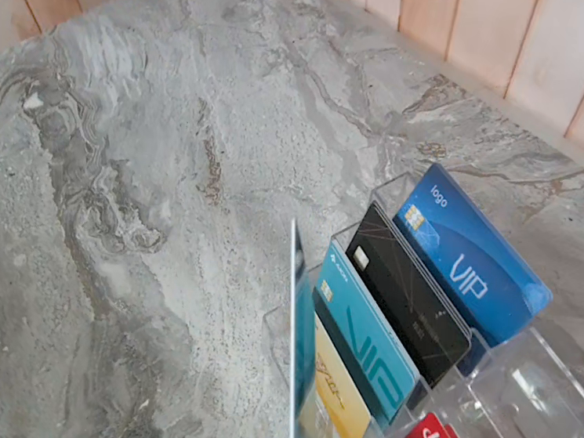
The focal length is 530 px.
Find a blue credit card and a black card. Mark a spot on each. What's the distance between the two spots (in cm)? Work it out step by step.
Blue credit card: at (497, 293), depth ≈ 23.7 cm
Black card: at (429, 328), depth ≈ 25.0 cm
Difference across the image ≈ 3.2 cm
Depth difference = 25.0 − 23.7 = 1.3 cm
Straight-line distance = √(difference across the image² + depth difference²) = √(3.2² + 1.3²) = 3.5 cm
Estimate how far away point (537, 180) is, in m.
0.400
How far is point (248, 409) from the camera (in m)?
0.322
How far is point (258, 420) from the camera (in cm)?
31.8
